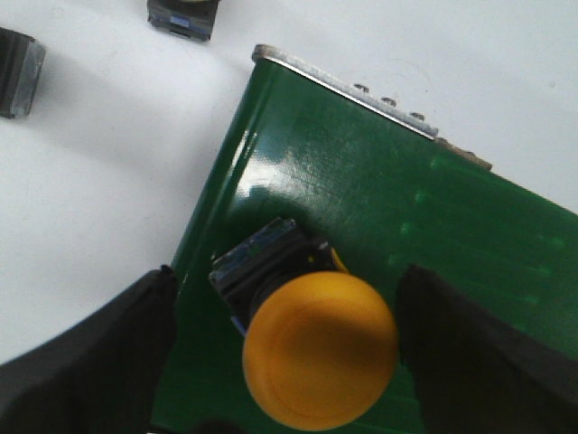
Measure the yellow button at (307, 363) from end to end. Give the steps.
Actual size: about 4.2 cm
Endpoints: (262, 409), (378, 293)
Size in pixels = sqrt((378 - 262)^2 + (409 - 293)^2) = 164 px
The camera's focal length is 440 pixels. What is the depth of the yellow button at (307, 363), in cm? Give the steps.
Distance from the camera = focal length * actual size / size in pixels = 440 * 4.2 / 164 = 11.3 cm
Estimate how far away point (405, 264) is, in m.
0.192
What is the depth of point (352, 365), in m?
0.115
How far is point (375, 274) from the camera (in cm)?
18.9
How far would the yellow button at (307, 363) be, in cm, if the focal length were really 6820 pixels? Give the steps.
Distance from the camera = focal length * actual size / size in pixels = 6820 * 4.2 / 164 = 174.7 cm
